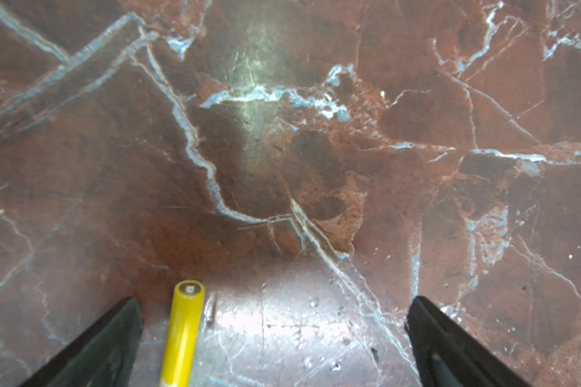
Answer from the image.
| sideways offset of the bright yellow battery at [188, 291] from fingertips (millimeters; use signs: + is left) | +29 |
